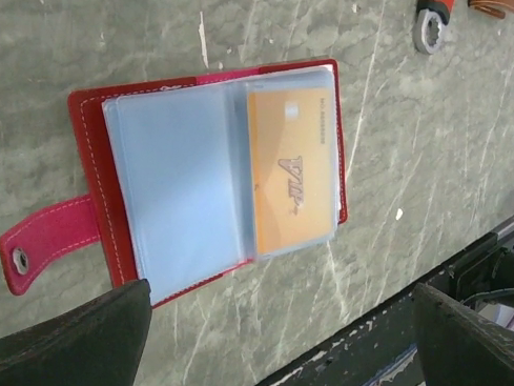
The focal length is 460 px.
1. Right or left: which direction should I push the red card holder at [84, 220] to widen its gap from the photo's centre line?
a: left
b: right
a: left
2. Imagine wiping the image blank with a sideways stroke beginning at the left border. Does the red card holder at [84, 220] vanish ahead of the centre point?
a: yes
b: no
a: yes
